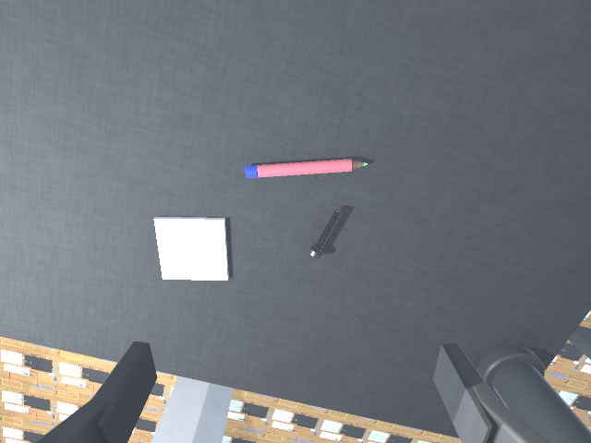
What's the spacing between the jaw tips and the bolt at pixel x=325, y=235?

11.5in.

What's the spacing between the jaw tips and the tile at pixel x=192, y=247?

12.9in.

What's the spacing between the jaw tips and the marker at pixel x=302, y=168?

11.0in.

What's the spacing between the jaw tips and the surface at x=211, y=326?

15.2in.

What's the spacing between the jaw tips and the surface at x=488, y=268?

16.1in.

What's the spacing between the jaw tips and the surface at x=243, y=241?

12.3in.

